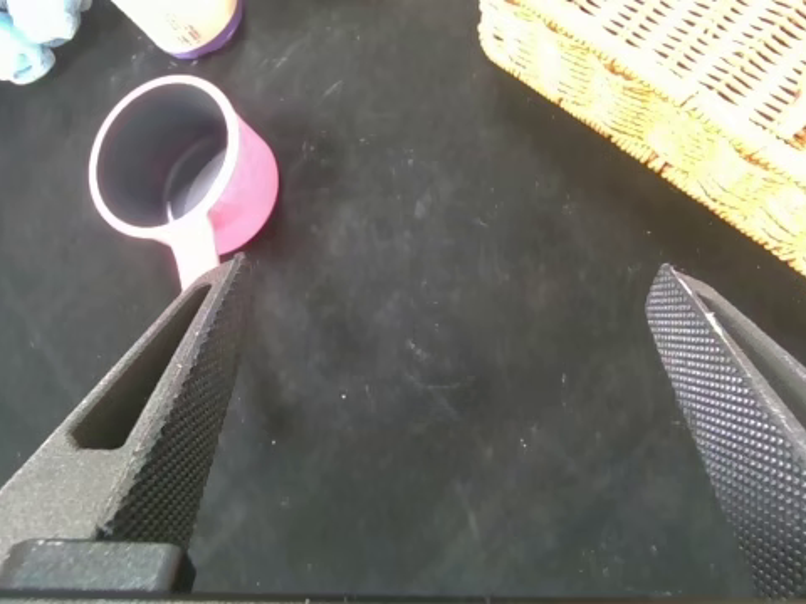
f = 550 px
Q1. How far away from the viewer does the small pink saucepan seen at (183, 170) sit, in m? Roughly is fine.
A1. 0.34

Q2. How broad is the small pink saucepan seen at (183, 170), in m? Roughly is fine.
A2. 0.10

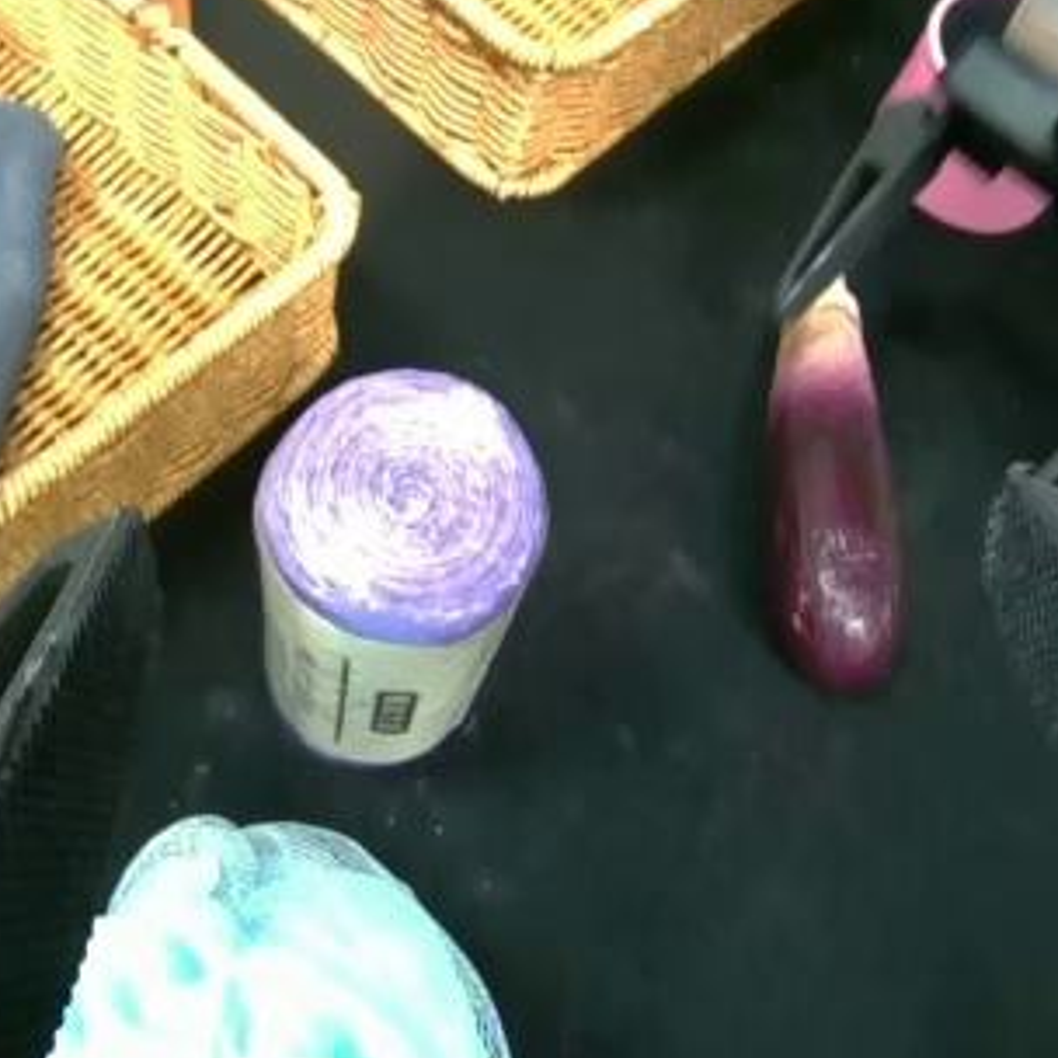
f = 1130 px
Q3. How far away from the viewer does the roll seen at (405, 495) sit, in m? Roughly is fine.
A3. 0.24

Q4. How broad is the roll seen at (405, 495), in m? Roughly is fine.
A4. 0.06

